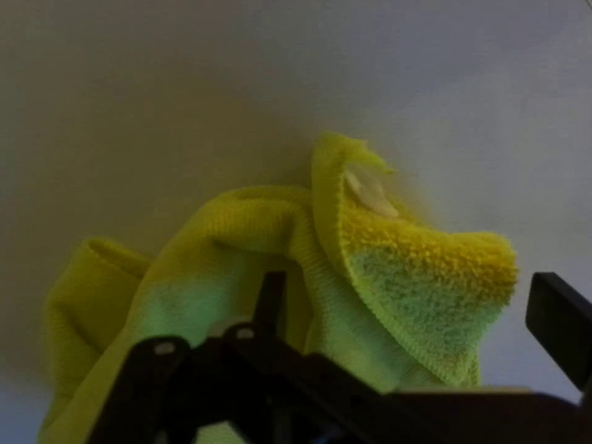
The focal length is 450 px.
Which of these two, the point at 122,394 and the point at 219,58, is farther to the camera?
the point at 219,58

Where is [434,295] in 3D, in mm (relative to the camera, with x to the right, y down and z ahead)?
(51, 27, 163)

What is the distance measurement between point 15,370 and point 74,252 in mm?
69

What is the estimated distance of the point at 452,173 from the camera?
0.649 ft

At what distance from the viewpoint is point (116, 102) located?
182 mm

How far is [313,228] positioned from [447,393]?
88 millimetres

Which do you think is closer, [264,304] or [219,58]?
[264,304]

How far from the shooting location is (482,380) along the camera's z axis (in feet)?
0.789

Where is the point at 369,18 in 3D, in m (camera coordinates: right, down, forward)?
(0.029, -0.079, 0.175)

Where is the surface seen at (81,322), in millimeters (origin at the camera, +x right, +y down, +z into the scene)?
(-92, 43, 200)

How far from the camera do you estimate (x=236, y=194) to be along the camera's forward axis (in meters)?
0.191

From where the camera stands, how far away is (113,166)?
19.0 centimetres

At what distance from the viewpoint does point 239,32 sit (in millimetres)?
175

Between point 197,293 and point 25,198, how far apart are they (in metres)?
0.084

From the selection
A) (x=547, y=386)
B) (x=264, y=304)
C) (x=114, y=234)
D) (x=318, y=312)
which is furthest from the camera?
(x=547, y=386)

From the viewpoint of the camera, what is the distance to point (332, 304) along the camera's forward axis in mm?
168

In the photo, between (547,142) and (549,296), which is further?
(547,142)

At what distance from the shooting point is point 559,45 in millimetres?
181

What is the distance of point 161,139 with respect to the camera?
0.188 metres

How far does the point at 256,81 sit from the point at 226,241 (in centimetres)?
6.5

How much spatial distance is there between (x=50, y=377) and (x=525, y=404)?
0.698 ft

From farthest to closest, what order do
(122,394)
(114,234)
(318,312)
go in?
(114,234), (318,312), (122,394)

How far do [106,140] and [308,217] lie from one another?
87 millimetres
